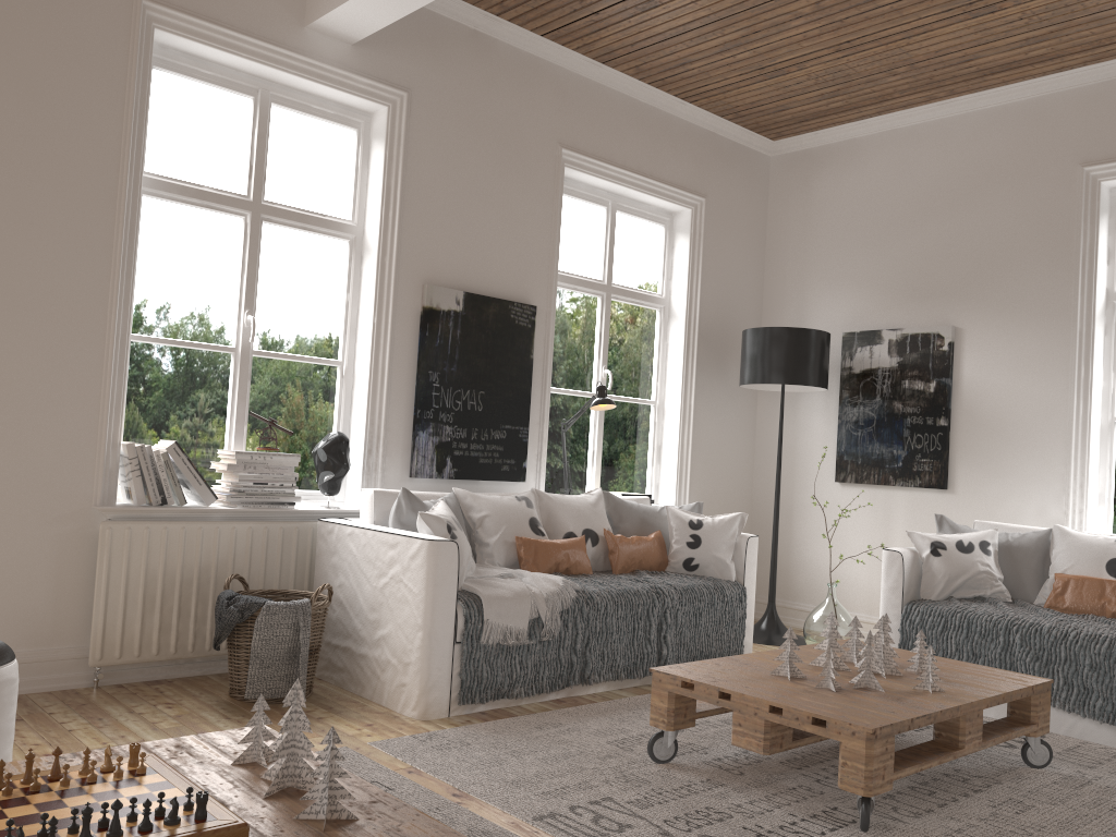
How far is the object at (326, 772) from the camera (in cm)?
167.8
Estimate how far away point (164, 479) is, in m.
3.748
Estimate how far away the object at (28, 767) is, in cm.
167.2
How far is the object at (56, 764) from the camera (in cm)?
170.3
